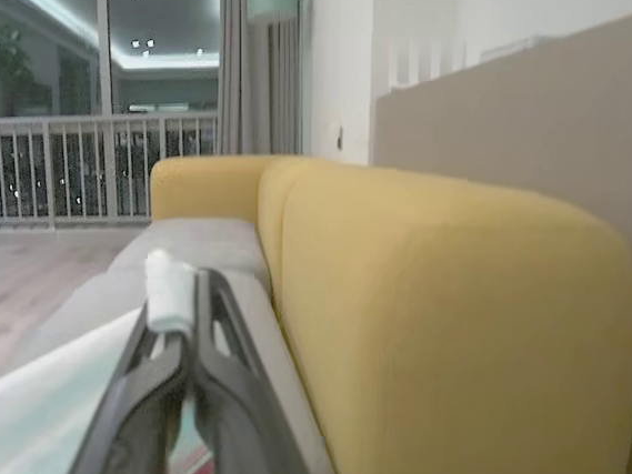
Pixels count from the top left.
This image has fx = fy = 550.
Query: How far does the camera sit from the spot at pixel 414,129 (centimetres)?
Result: The depth is 150.8 centimetres.
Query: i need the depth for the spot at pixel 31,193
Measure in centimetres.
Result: 397.7 centimetres from the camera.
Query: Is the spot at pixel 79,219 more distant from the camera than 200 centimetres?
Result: yes
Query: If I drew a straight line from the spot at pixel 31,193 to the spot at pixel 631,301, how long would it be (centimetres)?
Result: ~420.1 centimetres
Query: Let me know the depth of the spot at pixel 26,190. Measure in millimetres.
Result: 3966 millimetres or so.
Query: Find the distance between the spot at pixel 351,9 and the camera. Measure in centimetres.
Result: I'd say 225.5 centimetres.
